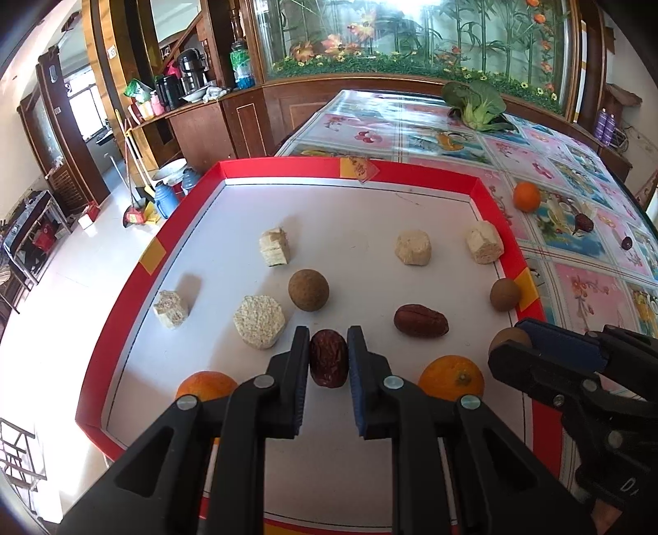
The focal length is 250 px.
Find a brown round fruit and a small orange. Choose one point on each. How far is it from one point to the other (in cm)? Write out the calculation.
Brown round fruit: at (307, 287), depth: about 13.1 cm
Small orange: at (448, 377), depth: about 9.0 cm
Gap across the image: about 7.1 cm
Depth gap = 13.1 - 9.0 = 4.1 cm
Straight-line distance = sqrt(gap across the image^2 + depth gap^2) = sqrt(7.1^2 + 4.1^2) = 8.2 cm
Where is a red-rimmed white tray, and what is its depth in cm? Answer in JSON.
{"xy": [327, 478], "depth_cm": 8.6}
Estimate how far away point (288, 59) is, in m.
0.98
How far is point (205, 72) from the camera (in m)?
1.09
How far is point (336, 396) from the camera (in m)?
0.11
